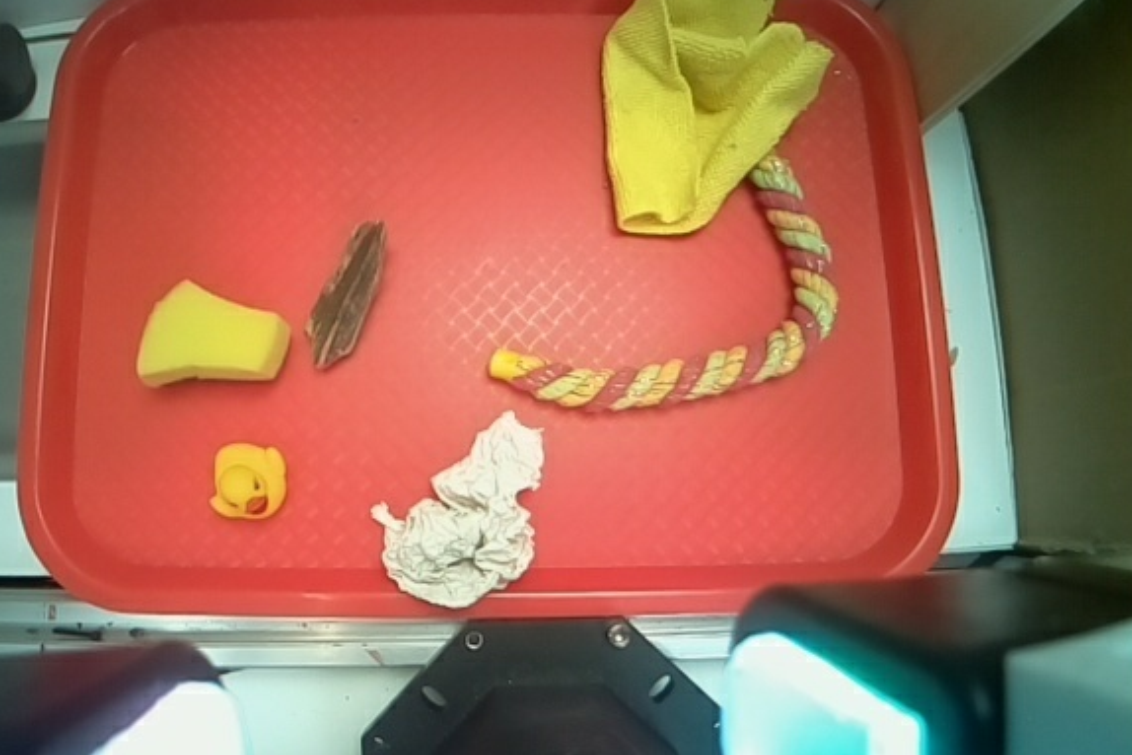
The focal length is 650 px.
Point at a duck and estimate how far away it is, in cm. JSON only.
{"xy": [247, 478], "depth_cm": 26.1}
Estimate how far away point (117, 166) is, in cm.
29.9
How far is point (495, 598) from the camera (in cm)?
26.4
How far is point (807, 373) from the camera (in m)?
0.293
